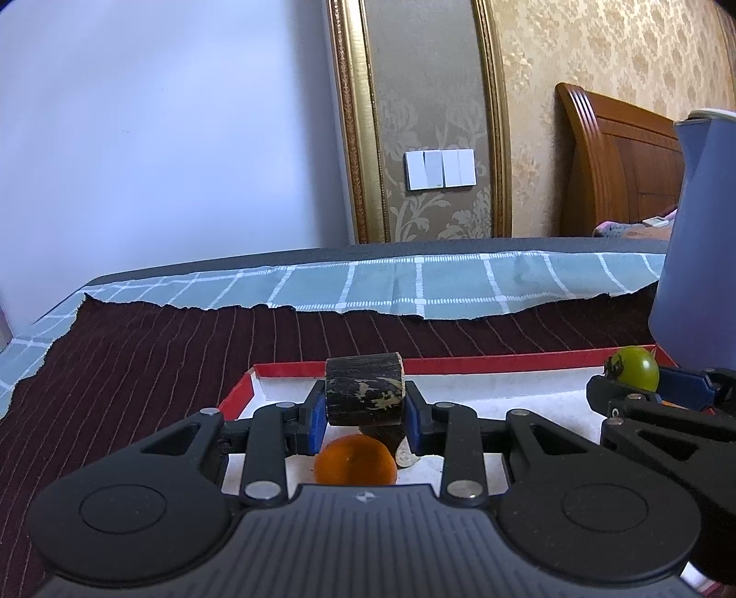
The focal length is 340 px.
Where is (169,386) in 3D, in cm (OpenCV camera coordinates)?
(-18.0, 7.4, 27.7)

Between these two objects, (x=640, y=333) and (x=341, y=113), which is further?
(x=341, y=113)

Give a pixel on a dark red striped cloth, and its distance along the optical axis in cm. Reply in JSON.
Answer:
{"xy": [138, 359], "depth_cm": 31.8}

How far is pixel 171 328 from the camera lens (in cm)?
37.0

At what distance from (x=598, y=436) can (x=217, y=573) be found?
0.228 meters

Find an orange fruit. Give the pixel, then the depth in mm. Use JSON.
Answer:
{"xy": [355, 460], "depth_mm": 161}

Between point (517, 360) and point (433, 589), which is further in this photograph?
point (517, 360)

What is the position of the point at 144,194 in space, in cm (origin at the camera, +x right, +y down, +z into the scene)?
(-56.3, -28.6, 72.1)

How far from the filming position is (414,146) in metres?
0.718

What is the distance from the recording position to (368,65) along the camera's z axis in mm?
607

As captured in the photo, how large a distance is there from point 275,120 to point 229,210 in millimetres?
249

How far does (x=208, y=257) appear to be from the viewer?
82.4cm

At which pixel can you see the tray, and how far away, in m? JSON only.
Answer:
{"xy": [483, 366], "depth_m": 0.222}

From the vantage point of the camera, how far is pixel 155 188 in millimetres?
722

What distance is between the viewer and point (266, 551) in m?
0.043

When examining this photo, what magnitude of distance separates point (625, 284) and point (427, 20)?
2.323 feet

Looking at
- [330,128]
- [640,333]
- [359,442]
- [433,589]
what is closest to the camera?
[433,589]

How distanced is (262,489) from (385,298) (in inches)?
13.46

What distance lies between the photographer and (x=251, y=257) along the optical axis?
0.589 metres

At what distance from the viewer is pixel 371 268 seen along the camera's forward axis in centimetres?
46.6
